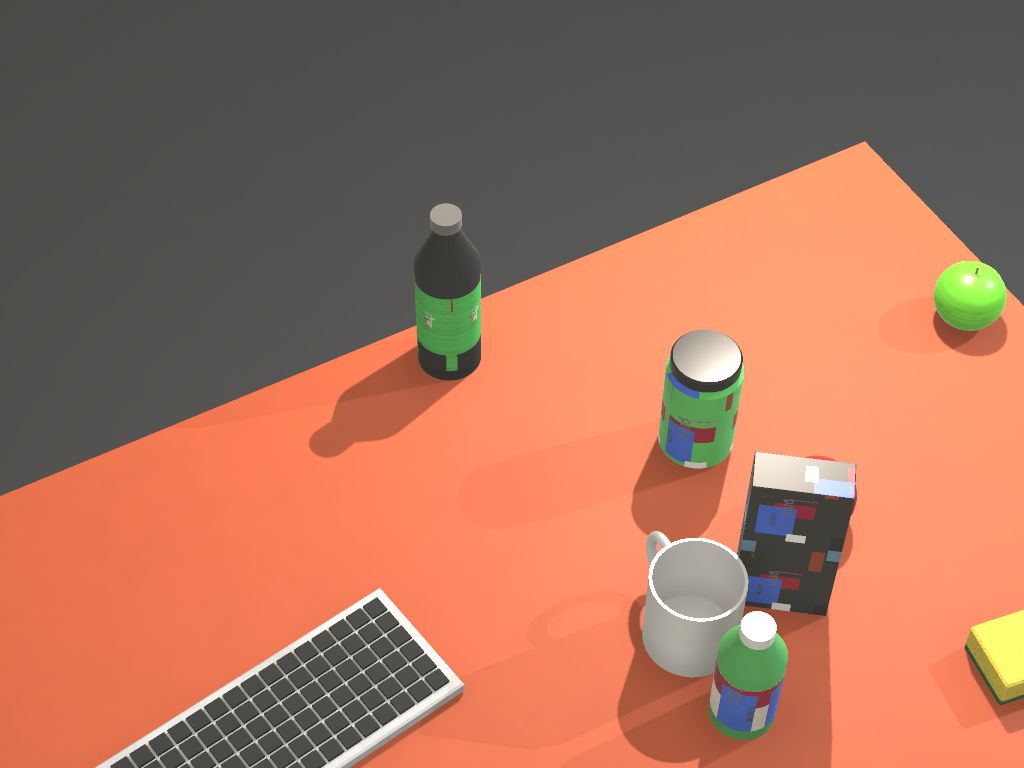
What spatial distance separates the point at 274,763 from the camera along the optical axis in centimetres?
166.9

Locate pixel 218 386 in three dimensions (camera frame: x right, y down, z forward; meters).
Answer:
(-0.429, 0.004, 2.820)

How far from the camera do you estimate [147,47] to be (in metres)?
3.289

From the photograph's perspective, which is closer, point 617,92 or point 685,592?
point 685,592

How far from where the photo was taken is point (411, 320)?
2904 mm

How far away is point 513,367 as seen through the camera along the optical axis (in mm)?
1970

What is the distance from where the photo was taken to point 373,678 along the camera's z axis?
1.719 m

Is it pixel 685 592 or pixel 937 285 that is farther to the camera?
pixel 937 285

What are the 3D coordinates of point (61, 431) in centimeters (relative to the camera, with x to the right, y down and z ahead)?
(-64.6, 6.8, 276.5)

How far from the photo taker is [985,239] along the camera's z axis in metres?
3.020

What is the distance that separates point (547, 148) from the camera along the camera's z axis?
123.66 inches

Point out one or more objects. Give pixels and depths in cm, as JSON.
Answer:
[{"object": "box", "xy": [795, 530], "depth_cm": 168.8}, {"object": "mug", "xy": [692, 593], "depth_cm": 178.9}]

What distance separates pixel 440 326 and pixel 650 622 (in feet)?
1.229

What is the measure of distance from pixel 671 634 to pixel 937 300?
51.4 centimetres

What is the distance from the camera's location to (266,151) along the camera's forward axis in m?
3.131

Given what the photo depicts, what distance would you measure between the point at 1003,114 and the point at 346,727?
1940mm

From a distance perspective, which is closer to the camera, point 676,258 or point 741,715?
point 741,715

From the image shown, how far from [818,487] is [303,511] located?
50.7cm
